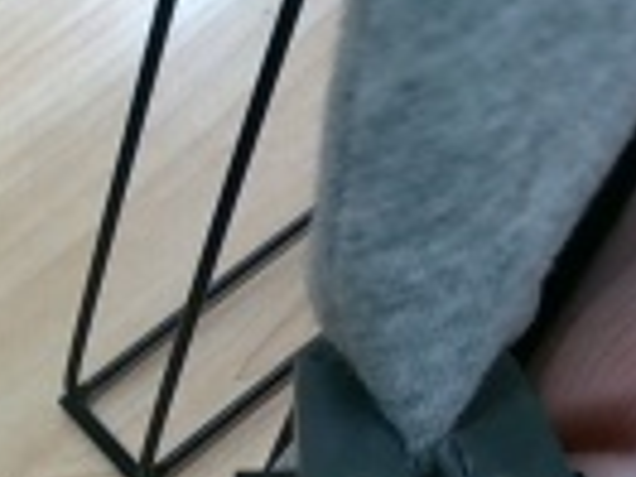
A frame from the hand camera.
* **camera range to pixel (330,243) (millimetres):** 90
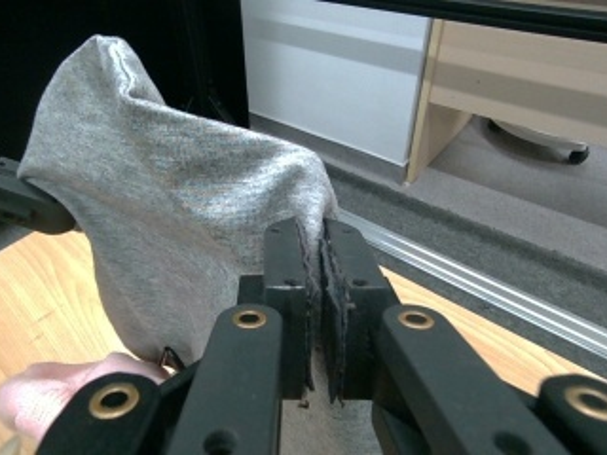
* **camera range to pixel (298,137) (millimetres):** 1724
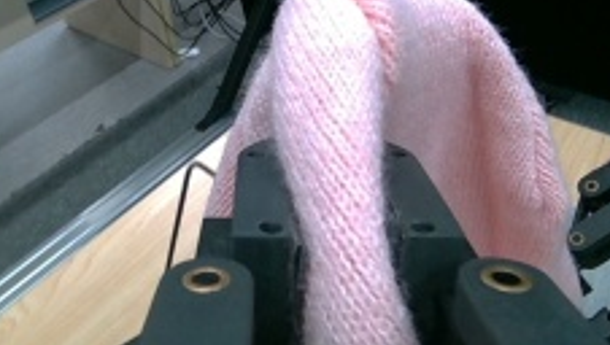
* **camera range to pixel (9,319) (millimetres):** 489
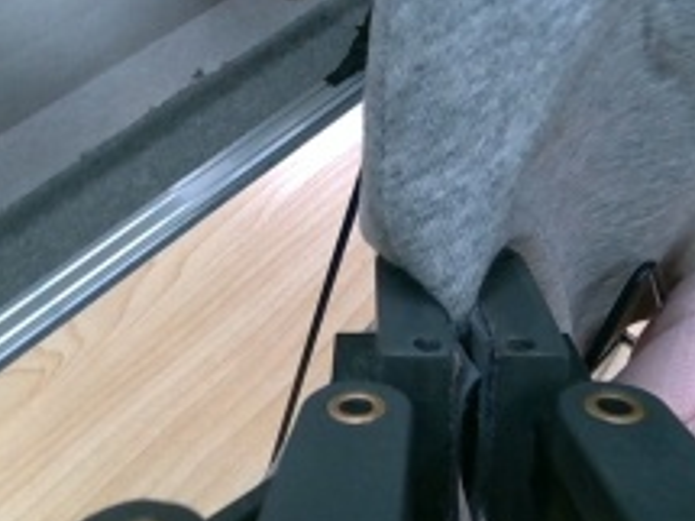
* **camera range to pixel (75,202) (millimetres):** 1285
